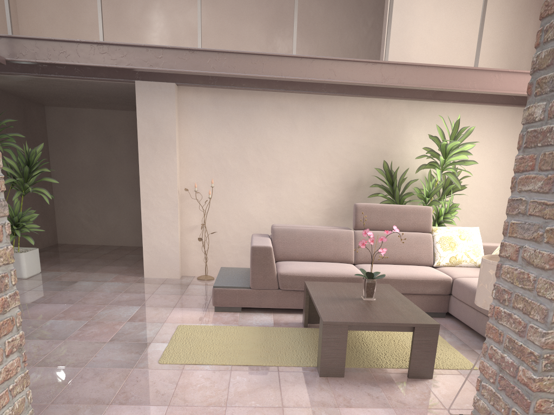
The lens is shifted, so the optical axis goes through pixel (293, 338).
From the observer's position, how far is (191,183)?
18.0ft

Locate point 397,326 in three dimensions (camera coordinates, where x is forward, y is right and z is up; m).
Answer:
(2.92, 0.62, 0.07)

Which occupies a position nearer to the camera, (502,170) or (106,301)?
(106,301)

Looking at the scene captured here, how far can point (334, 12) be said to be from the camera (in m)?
6.66

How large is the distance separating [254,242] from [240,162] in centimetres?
164

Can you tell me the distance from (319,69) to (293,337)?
2.70 m

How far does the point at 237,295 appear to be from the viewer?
13.9 ft

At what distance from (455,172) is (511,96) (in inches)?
46.7

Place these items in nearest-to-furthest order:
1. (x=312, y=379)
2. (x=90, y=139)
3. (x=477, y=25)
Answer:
(x=312, y=379) → (x=477, y=25) → (x=90, y=139)

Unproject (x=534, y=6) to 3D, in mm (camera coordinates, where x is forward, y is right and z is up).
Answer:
(5267, 2590, 3572)

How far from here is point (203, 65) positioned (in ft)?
14.8

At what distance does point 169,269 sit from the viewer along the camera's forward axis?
558cm

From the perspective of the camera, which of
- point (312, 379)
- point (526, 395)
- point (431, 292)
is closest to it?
point (526, 395)

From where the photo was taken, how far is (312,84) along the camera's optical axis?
5.25 metres

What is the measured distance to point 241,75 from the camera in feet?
14.9

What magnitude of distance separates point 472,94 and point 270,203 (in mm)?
2508

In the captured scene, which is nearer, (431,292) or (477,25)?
(431,292)

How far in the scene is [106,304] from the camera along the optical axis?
172 inches

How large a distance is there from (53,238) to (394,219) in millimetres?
5580

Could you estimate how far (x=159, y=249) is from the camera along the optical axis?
550 cm

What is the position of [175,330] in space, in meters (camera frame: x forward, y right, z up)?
(3.70, -0.90, 0.06)

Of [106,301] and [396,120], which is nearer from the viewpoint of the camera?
[106,301]

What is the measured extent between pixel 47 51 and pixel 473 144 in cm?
415
